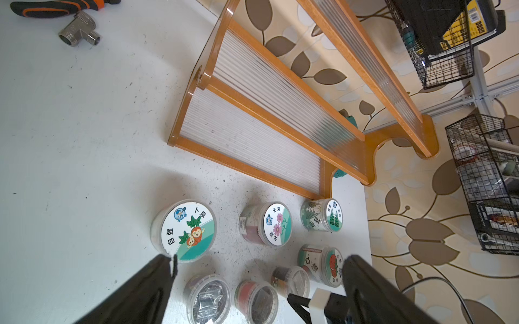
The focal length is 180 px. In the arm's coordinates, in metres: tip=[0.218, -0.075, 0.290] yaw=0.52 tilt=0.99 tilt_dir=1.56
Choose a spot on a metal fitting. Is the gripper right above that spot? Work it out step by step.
Metal fitting: at (80, 28)
Where the gripper would land: (168, 243)
Offset right in the picture ≈ -0.165 m
Offset up in the picture ≈ 0.304 m
Picture right, in the arm's axes = (cos(yaw), sin(yaw)) = (cos(0.52), sin(0.52)) = (0.868, 0.497)
Picture up, in the arm's axes = (-sin(yaw), cos(yaw)) = (-0.497, 0.868)
Move = offset right × picture right + offset up × picture up = -0.165 × (0.868, 0.497) + 0.304 × (-0.497, 0.868) = (-0.294, 0.182) m
Goal = tip + move = (0.218, -0.075) + (-0.294, 0.182) = (-0.076, 0.107) m
Distance to move = √((-0.294)² + 0.182²) = 0.346 m
Lined up (within 0.02 m)? 0.346 ≥ 0.02, so no
